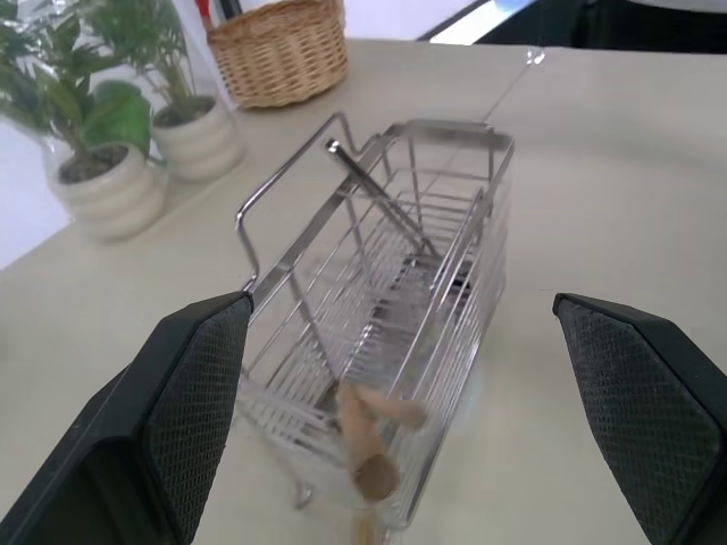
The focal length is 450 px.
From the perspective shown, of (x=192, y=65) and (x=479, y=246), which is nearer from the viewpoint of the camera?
(x=479, y=246)

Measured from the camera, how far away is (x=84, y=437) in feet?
0.184

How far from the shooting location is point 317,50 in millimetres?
608

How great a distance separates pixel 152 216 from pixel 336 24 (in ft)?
1.242

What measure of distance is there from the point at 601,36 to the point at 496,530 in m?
0.959

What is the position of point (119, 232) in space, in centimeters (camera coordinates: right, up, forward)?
(-26.8, 4.8, 49.2)

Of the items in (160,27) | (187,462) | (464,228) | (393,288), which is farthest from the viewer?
(160,27)

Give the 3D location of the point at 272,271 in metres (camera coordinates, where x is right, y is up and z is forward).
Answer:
(-0.042, 0.001, 0.207)

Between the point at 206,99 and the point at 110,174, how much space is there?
0.487 ft

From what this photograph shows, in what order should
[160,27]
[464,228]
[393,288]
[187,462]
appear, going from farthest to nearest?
1. [160,27]
2. [393,288]
3. [464,228]
4. [187,462]

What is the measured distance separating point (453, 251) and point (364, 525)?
6.32 inches

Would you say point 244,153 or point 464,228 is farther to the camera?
point 244,153

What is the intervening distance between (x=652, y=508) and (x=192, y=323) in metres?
0.080

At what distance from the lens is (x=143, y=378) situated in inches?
2.51

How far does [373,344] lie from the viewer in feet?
1.035

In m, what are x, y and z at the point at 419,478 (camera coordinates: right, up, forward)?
(0.032, -0.114, 0.250)

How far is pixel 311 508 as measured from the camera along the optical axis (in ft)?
0.839

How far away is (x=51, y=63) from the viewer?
423mm

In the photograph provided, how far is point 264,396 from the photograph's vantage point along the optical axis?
16.9 centimetres

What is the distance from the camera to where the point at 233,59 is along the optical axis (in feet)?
1.978

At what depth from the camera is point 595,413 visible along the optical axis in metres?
0.087

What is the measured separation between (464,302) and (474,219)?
4.6 centimetres

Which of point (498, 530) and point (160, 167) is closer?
point (498, 530)
